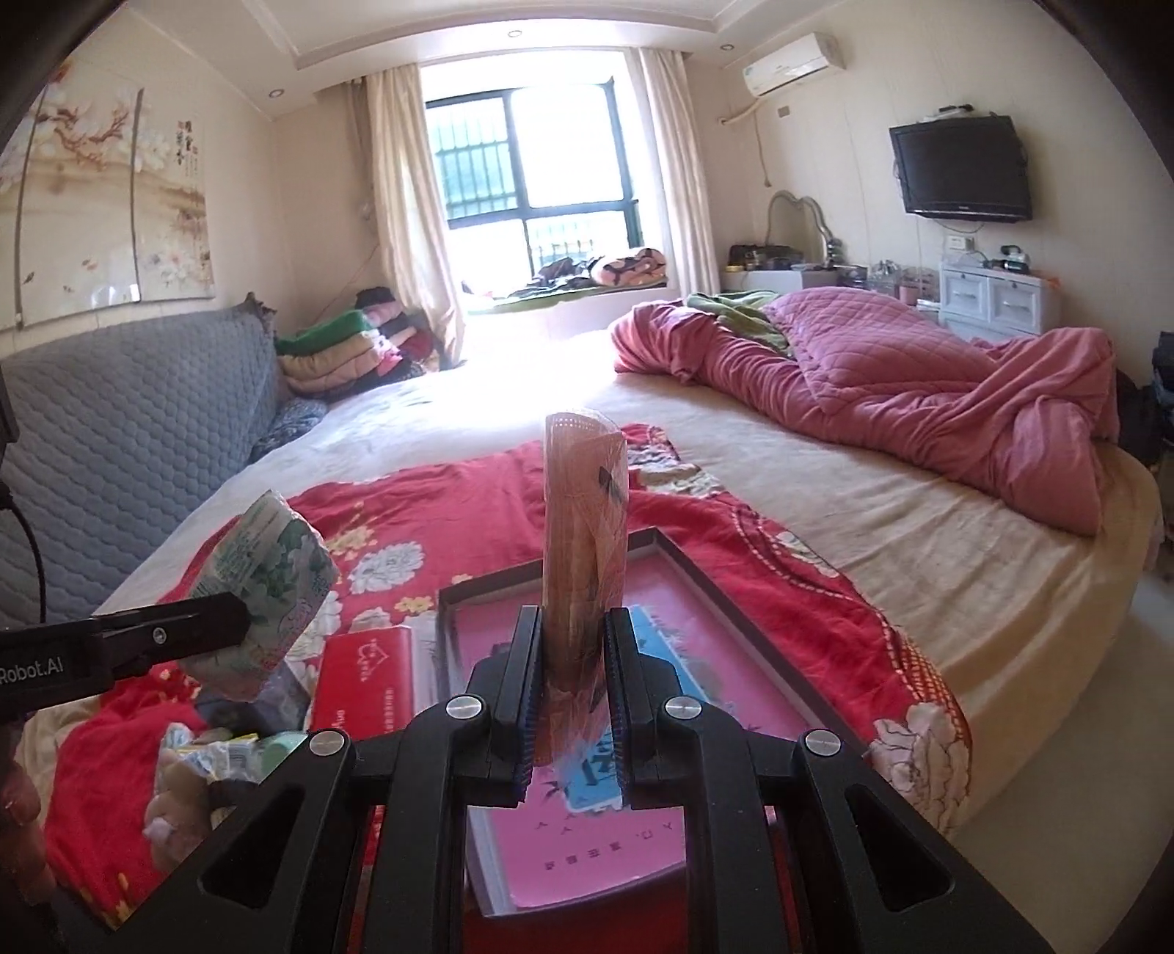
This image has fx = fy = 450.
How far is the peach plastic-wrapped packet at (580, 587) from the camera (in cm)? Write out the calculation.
Actual size ≈ 2.1 cm
Edge pixels: (542, 586), (623, 589)
Size in the image = sqrt((623 - 542)^2 + (589 - 586)^2) = 81 px
Depth = focal length * actual size / size in the image = 450 * 2.1 / 81 = 11.7 cm
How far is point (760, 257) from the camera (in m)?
2.759
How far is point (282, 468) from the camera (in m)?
0.998
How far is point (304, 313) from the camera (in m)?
2.328
